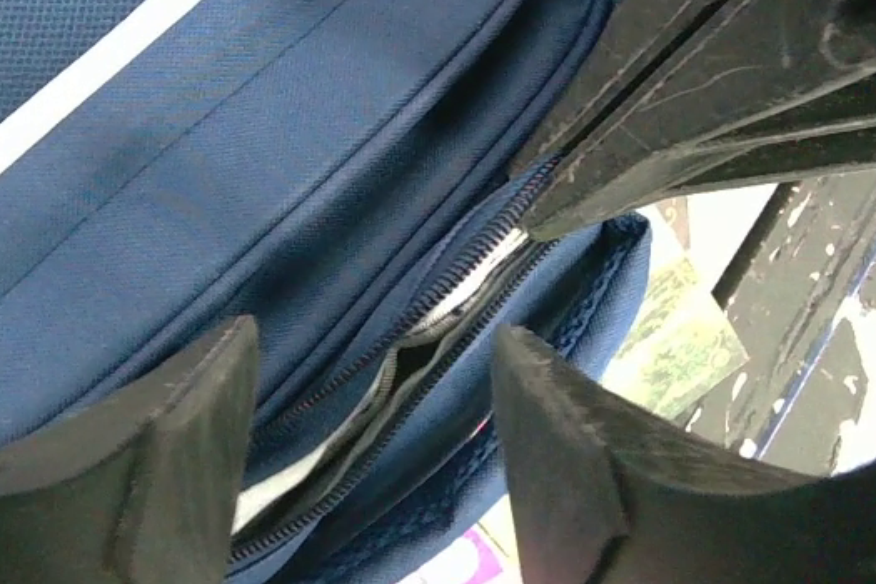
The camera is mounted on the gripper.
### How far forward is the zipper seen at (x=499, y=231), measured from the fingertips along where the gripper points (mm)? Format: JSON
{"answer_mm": 27}

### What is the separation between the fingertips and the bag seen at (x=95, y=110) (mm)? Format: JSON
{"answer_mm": 84}

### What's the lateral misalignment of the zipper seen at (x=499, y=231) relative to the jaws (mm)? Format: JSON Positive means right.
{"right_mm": 30}

